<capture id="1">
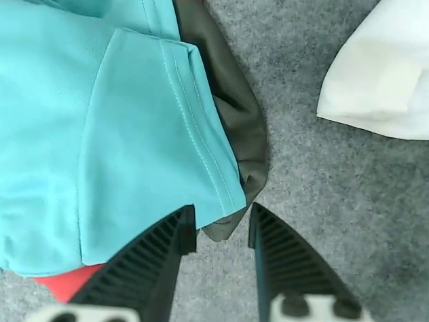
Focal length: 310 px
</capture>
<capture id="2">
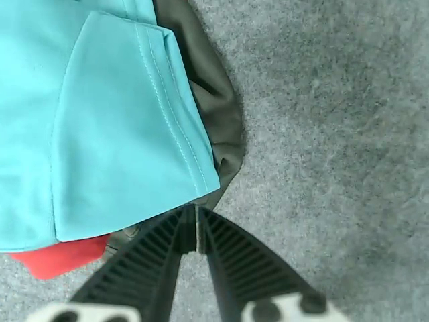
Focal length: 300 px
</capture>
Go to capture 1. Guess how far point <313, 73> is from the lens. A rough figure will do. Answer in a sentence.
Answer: Relative to the camera, point <313, 73> sits at a depth of 22 centimetres.
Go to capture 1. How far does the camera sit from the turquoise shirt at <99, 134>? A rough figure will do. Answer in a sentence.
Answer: The turquoise shirt at <99, 134> has a depth from the camera of 16 centimetres.
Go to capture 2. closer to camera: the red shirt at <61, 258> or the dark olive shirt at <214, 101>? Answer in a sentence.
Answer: From the camera's viewpoint, the closer of the red shirt at <61, 258> and the dark olive shirt at <214, 101> is the red shirt.
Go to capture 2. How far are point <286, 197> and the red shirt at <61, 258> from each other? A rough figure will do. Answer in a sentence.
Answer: The distance separating point <286, 197> and the red shirt at <61, 258> is roughly 16 centimetres.
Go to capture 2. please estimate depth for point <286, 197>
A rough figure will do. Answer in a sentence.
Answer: The distance between the lens and point <286, 197> is 24 centimetres.
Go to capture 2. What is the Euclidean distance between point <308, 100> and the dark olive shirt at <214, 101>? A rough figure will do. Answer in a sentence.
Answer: The distance from point <308, 100> to the dark olive shirt at <214, 101> is 7 centimetres.
